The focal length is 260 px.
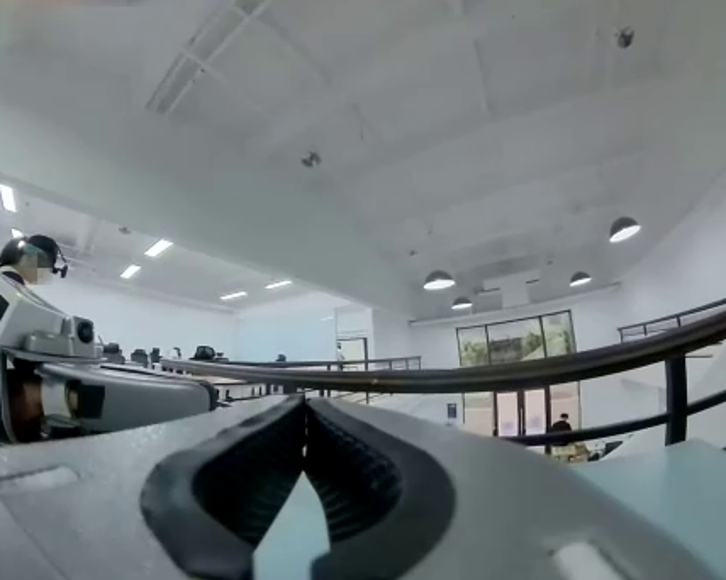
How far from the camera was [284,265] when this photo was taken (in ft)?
11.529

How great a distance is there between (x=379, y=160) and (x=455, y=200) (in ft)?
6.105

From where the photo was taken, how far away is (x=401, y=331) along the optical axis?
735.9cm

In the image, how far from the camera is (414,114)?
2.958m

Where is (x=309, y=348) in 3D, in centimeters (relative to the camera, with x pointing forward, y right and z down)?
(650.5, -134.7, 154.2)

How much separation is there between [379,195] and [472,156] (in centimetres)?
169.6

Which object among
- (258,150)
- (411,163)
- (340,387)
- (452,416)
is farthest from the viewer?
(452,416)

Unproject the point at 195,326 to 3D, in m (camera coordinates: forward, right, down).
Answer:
(6.498, -4.869, 1.178)

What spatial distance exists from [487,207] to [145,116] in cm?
575.9

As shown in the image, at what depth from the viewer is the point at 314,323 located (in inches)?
261.97

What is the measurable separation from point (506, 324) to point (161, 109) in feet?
29.590

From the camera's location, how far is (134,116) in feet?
5.232

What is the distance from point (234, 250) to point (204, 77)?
6.635 ft

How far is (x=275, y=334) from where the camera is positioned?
6673mm

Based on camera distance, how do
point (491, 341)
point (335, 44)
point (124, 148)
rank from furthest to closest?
point (491, 341) > point (335, 44) > point (124, 148)

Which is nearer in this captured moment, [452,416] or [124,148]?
[124,148]

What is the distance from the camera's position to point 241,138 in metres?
2.731

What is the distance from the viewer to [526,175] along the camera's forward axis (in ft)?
13.582

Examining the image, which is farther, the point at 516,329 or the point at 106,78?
the point at 516,329

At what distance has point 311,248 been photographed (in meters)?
4.020

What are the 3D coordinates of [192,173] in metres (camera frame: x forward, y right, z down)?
(2.260, -1.860, -1.311)

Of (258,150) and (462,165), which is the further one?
(462,165)

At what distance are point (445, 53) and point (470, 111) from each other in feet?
3.226
